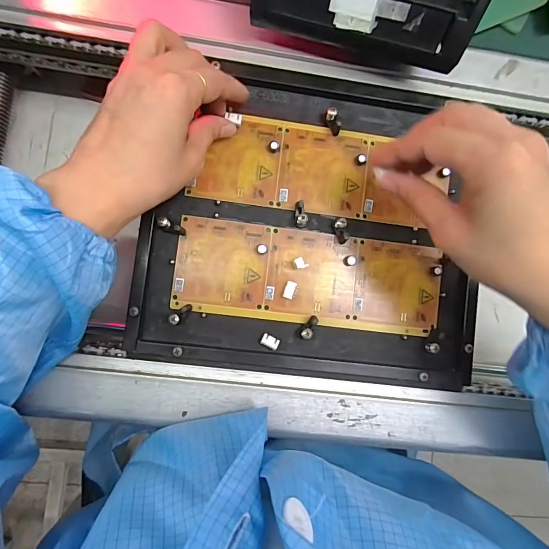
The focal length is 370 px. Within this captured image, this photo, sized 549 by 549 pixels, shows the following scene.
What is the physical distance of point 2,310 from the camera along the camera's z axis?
0.193 metres

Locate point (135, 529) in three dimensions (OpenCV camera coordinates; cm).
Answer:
(-6.9, 12.7, 18.4)

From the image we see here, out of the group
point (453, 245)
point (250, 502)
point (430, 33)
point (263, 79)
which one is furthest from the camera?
point (263, 79)

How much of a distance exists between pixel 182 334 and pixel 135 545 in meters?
0.138

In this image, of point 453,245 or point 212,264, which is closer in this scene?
point 453,245

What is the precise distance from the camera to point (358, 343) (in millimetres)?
298

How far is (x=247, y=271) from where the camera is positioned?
0.958 feet

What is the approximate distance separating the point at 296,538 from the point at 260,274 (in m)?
0.181

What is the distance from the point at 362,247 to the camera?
30.1 centimetres

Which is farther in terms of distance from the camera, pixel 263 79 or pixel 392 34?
pixel 263 79

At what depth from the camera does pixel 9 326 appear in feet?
0.651

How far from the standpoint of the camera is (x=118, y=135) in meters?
0.213

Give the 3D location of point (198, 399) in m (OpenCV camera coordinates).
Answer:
(-0.056, 0.093, 0.275)

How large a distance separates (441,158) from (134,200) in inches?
6.91

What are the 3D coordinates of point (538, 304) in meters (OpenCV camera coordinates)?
(0.139, 0.016, 0.196)

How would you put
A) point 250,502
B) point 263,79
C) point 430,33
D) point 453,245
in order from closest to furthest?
point 250,502 → point 453,245 → point 430,33 → point 263,79

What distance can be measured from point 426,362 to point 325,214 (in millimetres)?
144

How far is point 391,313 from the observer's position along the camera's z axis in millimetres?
300

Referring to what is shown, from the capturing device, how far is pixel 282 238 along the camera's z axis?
0.296 metres

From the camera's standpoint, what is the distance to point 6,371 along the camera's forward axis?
0.681ft

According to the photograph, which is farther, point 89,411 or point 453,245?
point 89,411

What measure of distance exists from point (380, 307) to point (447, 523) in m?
0.146
